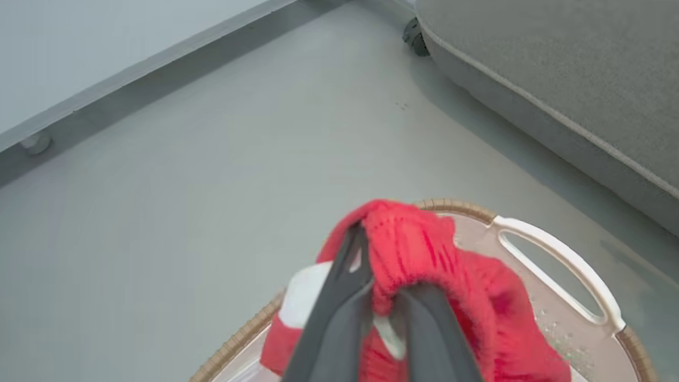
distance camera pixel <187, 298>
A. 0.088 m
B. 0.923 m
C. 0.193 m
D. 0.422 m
D
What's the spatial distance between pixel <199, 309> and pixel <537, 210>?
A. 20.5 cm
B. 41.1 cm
B
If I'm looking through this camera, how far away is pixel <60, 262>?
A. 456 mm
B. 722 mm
A
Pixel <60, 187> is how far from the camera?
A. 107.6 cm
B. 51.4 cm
B
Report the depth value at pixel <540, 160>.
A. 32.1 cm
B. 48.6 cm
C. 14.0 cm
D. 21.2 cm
B
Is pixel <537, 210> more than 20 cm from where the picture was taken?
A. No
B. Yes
B
